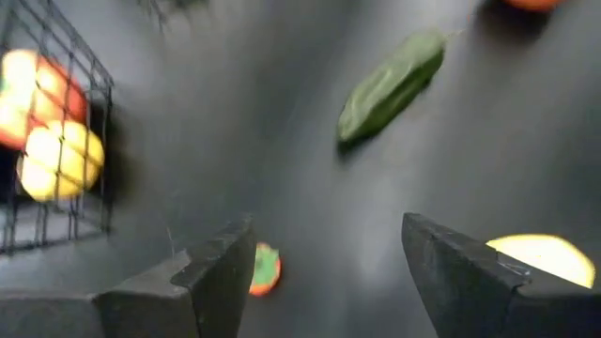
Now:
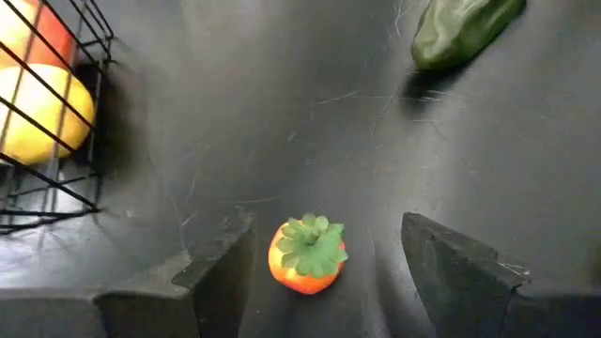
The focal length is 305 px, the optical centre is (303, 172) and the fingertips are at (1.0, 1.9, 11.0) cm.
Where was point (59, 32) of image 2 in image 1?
[78, 100]
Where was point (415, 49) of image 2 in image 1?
[338, 128]
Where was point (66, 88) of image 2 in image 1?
[85, 147]
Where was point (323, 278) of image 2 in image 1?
[266, 287]
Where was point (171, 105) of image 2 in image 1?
[161, 147]
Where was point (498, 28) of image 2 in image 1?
[403, 104]
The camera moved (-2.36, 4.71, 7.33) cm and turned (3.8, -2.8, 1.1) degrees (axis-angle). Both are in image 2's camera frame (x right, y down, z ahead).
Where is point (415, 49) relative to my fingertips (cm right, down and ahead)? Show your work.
In image 1: (338, 128)
Lens distortion: small
With the camera's turn undone = (338, 128) rotated by (-3.8, 2.8, -1.1) degrees = (352, 147)
Parallax in y = 147 - 49 = 98 px
Pixels from centre = 147 - 172 = -25 px
Depth = (focal length * move down - pixels from centre * move ahead) / parallax = (305 * 4.71 - (-25) * 7.33) / 98 = (1436.55 - (-183.25)) / 98 = 1619.8 / 98 = 16.5 cm
Right of the camera = (x - centre x) * depth / focal length = (415 - 303) * 16.5 / 305 = 6.1 cm
Down from the camera = (y - centre y) * depth / focal length = (49 - 172) * 16.5 / 305 = -6.7 cm
Offset = (right, down, depth) - fingertips = (6.1, -6.7, 16.5) - (1.0, 1.9, 11.0) = (5.1, -8.6, 5.5) cm
Is that point where the fingertips would close? no
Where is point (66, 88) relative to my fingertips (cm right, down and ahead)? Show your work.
In image 1: (85, 147)
Lens distortion: small
With the camera's turn undone = (85, 147) rotated by (-3.8, 2.8, -1.1) degrees = (107, 172)
Parallax in y = 172 - 88 = 84 px
Pixels from centre = 172 - 172 = 0 px
Depth = (focal length * move down - pixels from centre * move ahead) / parallax = (305 * 4.71 - 0 * 7.33) / 84 = (1436.55 - 0) / 84 = 1436.55 / 84 = 17.1 cm
Right of the camera ~ -13.5 cm
Down from the camera ~ -4.7 cm
Offset = (right, down, depth) - fingertips = (-13.5, -4.7, 17.1) - (1.0, 1.9, 11.0) = (-14.5, -6.6, 6.1) cm
Is that point where the fingertips would close? no
